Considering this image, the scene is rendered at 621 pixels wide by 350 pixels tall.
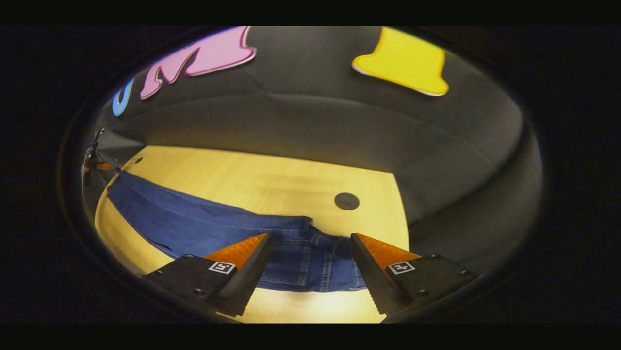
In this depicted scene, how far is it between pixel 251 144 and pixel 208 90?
16.6 cm

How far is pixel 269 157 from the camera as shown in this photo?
0.335 meters

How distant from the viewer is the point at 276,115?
0.238 m

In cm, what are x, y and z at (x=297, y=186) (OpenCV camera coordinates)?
(-2.5, 1.7, 28.1)

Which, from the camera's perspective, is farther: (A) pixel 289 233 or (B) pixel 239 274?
(A) pixel 289 233

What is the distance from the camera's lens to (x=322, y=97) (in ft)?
0.639

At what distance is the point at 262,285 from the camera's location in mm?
139

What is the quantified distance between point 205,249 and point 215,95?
11.15 inches

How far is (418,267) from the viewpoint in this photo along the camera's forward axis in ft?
0.199

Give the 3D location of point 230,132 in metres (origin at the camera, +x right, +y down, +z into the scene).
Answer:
(-0.173, -0.112, 0.285)

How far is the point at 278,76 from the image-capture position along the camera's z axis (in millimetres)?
167

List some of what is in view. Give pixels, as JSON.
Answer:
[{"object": "waist", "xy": [310, 262]}]

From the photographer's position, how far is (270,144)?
12.09 inches

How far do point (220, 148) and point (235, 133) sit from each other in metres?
0.092

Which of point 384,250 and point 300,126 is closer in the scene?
point 384,250

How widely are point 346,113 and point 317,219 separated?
193 mm

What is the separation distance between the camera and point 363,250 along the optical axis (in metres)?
0.109
